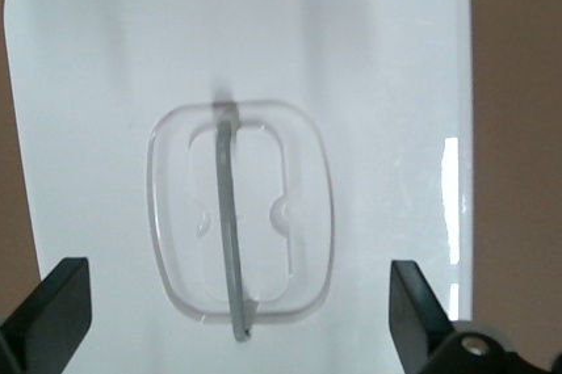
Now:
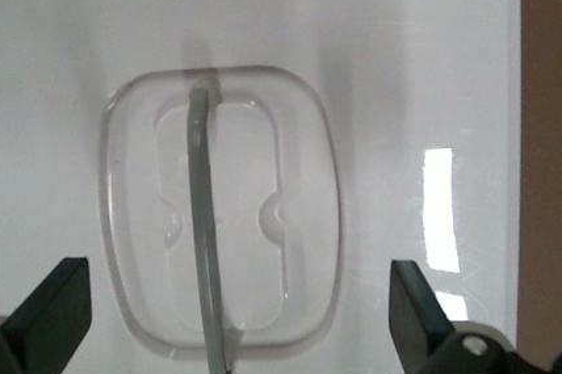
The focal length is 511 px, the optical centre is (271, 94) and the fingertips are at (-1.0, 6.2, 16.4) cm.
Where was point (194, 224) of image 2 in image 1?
[221, 221]
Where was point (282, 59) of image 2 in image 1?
[287, 95]
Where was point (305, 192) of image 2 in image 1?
[305, 195]
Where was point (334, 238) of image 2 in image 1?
[327, 231]
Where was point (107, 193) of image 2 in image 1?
[152, 196]
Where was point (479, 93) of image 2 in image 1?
[437, 122]
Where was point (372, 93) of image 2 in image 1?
[355, 121]
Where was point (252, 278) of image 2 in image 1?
[265, 262]
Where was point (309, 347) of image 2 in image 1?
[308, 314]
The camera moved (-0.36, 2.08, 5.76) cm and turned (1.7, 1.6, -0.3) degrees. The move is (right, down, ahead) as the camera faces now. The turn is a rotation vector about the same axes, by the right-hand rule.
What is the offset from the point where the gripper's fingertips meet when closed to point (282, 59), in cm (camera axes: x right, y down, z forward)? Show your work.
In image 1: (287, 95)
Lens distortion: small
With the camera's turn undone = (287, 95) rotated by (-1.7, -1.6, 0.3) degrees = (273, 110)
Shift in y = 110 - 59 = 51 px
Pixels from centre = 110 - 94 = 16 px
Depth = (focal length × move down - pixels from centre × move ahead) / shift = (511 × 2.08 - 16 × 5.76) / 51 = (1062.88 - 92.16) / 51 = 970.72 / 51 = 19.0 cm
Right of the camera = (x - centre x) × depth / focal length = (282 - 271) × 19.0 / 511 = 0.4 cm
Down from the camera = (y - centre y) × depth / focal length = (59 - 94) × 19.0 / 511 = -1.3 cm
Offset = (right, down, depth) - fingertips = (0.4, -1.3, 19.0) - (-1.0, 6.2, 16.4) = (1.4, -7.5, 2.6) cm
Between the fingers? no
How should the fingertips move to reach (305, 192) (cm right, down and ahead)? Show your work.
In image 1: (305, 195)
Lens distortion: small
With the camera's turn undone = (305, 195) rotated by (-1.7, -1.6, 0.3) degrees = (290, 211)
Shift in y = 211 - 192 = 19 px
Pixels from centre = 211 - 94 = 117 px
Depth = (focal length × move down - pixels from centre × move ahead) / shift = (511 × 2.08 - 117 × 5.76) / 19 = (1062.88 - 673.92) / 19 = 388.96 / 19 = 20.5 cm
Right of the camera = (x - centre x) × depth / focal length = (305 - 271) × 20.5 / 511 = 1.4 cm
Down from the camera = (y - centre y) × depth / focal length = (192 - 94) × 20.5 / 511 = 3.9 cm
Offset = (right, down, depth) - fingertips = (1.4, 3.9, 20.5) - (-1.0, 6.2, 16.4) = (2.4, -2.3, 4.1) cm
Between the fingers? no
